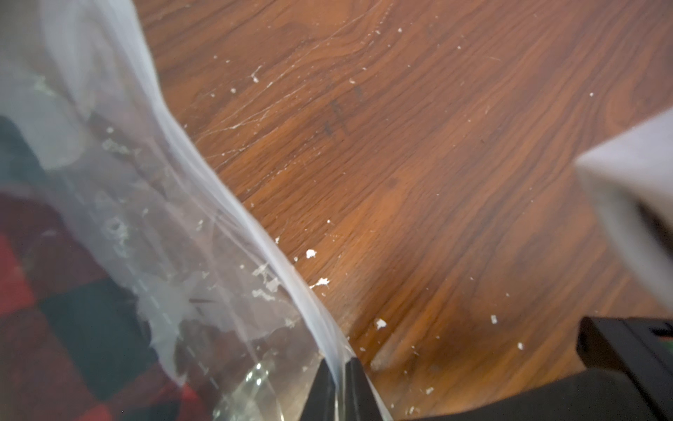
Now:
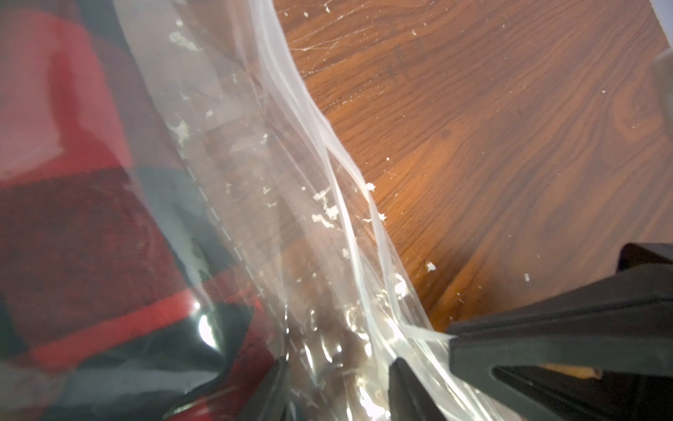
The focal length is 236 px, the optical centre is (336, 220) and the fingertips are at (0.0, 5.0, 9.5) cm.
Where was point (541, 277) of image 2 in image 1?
[511, 316]
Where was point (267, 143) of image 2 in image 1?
[203, 229]
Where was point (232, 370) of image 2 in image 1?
out of view
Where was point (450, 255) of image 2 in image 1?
[402, 309]
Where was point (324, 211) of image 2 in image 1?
[264, 285]
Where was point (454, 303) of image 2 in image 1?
[408, 357]
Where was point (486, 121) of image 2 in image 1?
[440, 159]
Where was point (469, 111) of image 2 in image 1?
[419, 152]
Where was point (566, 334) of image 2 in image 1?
out of view
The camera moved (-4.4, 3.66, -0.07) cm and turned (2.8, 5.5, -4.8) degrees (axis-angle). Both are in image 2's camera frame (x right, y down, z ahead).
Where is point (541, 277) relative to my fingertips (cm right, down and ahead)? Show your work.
In image 1: (511, 316)
Lens distortion: small
Without the rotation = (511, 316) rotated by (-2.8, -5.5, 4.8) degrees = (473, 336)
Disparity in x = 473 − 541 = -68 px
Pixels from centre = 473 − 336 = 137 px
Depth = (focal length × move right − pixels from centre × move ahead) / disparity = (236 × (-4.4) − 137 × (-0.07)) / (-68) = (-1038.4 − (-9.59)) / (-68) = -1028.81 / (-68) = 15.1 cm
Right of the camera ≈ 13.1 cm
Down from the camera ≈ 3.4 cm
Offset = (right, down, depth) − fingertips = (13.1, 3.4, 15.1) − (0.0, 5.0, 9.5) = (13.1, -1.6, 5.6) cm
Between the fingers? no
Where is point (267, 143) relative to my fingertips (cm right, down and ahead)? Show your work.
In image 1: (203, 229)
Lens distortion: small
Without the rotation = (203, 229) rotated by (-2.8, -5.5, 4.8) degrees = (170, 229)
Disparity in x = 170 − 267 = -97 px
Pixels from centre = 170 − 336 = -166 px
Depth = (focal length × move right − pixels from centre × move ahead) / disparity = (236 × (-4.4) − (-166) × (-0.07)) / (-97) = (-1038.4 − 11.62) / (-97) = -1050.02 / (-97) = 10.8 cm
Right of the camera ≈ -3.1 cm
Down from the camera ≈ -3.3 cm
Offset = (right, down, depth) − fingertips = (-3.1, -3.3, 10.8) − (0.0, 5.0, 9.5) = (-3.1, -8.3, 1.3) cm
Between the fingers? no
